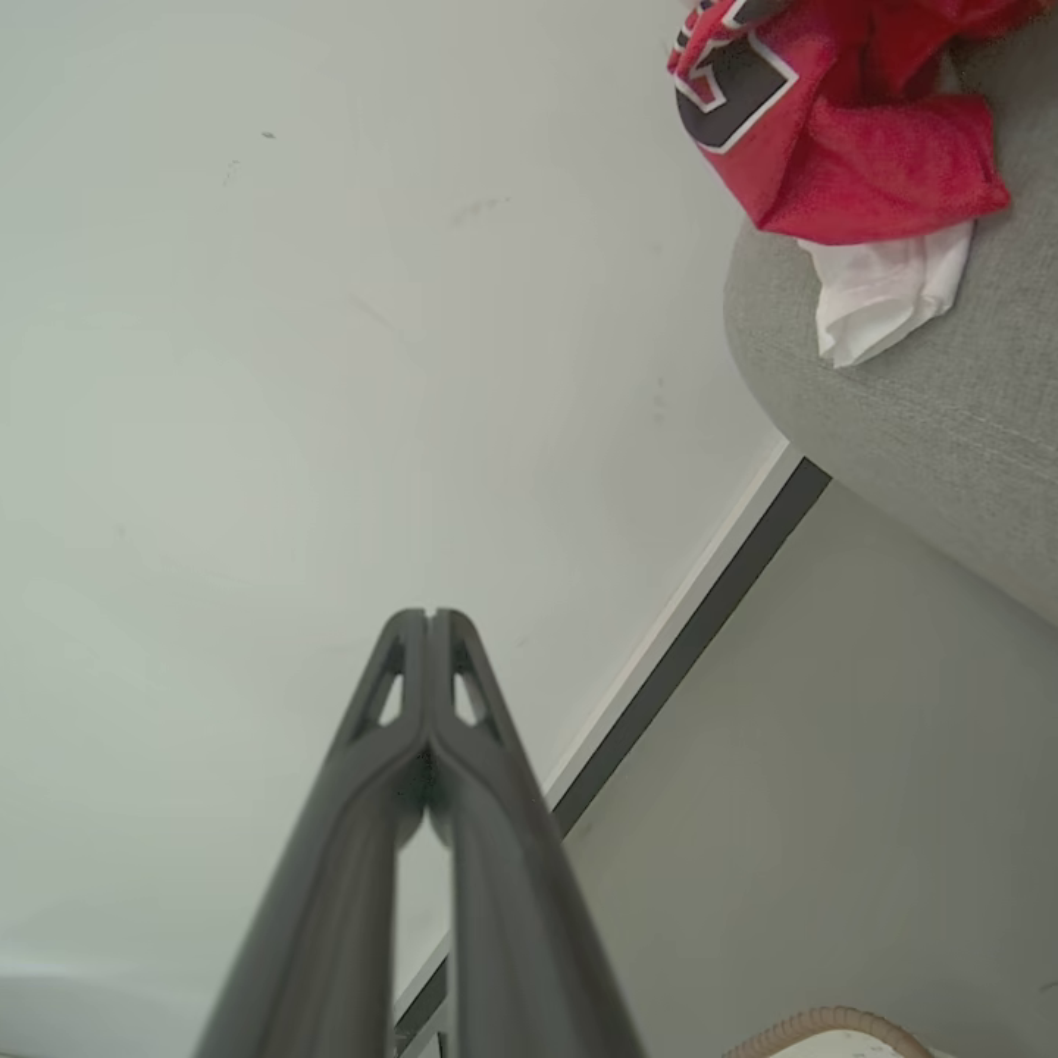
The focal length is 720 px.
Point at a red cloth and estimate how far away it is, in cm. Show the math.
Position in the image: (848, 156)
Edge pixels: (685, 122), (991, 122)
Size in the image = 991 - 685 = 306 px
Real size ≈ 9.2 cm
Depth = focal length * real size / size in the image = 720 * 9.2 / 306 = 21.6 cm
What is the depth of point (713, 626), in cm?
77.5
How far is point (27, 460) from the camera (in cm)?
63.2
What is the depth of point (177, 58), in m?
0.501
